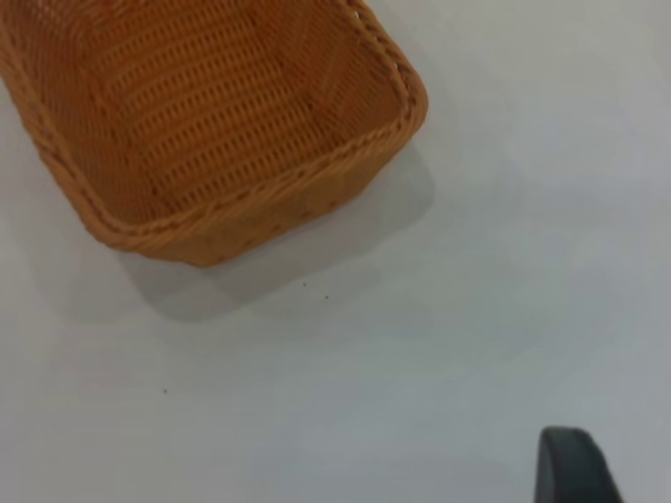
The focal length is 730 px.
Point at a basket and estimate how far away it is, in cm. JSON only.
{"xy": [206, 116], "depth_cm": 50.2}
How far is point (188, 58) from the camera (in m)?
0.52
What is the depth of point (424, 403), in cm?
42.1
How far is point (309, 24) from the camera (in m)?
0.48
